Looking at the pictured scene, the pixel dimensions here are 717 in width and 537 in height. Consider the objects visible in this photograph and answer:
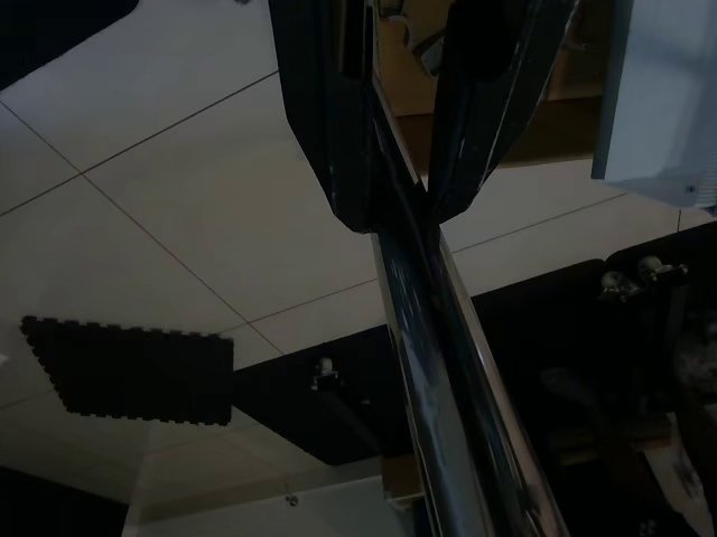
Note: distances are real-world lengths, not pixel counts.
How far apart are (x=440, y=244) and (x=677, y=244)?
113.0 centimetres

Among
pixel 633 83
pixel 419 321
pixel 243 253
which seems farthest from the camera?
pixel 243 253

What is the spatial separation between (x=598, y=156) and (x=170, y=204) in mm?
706

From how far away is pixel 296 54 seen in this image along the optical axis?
0.208 ft

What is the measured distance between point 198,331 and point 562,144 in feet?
2.977

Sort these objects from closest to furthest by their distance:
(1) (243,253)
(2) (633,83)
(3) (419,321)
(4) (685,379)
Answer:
(3) (419,321)
(2) (633,83)
(1) (243,253)
(4) (685,379)

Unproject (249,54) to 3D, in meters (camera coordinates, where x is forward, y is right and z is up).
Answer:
(0.647, -0.162, 0.324)

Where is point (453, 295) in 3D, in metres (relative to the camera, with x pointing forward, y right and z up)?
(0.089, 0.019, -0.004)

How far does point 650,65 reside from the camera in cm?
44.7

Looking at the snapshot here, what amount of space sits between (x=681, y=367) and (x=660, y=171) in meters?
0.963

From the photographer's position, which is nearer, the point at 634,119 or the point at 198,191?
the point at 634,119

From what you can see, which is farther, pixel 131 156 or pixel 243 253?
pixel 243 253

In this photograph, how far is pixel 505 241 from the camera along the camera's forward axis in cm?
94.8

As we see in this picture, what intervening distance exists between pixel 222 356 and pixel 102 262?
15.57 inches

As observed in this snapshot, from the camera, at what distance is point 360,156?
0.255 feet

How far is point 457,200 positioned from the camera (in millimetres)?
94

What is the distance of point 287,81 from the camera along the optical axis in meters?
0.068

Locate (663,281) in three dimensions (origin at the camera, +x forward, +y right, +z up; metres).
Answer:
(0.961, 0.666, -0.015)

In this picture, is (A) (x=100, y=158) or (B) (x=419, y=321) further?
(A) (x=100, y=158)

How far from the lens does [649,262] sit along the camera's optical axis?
987 mm

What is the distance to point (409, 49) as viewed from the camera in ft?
2.079

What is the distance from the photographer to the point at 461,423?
0.255ft
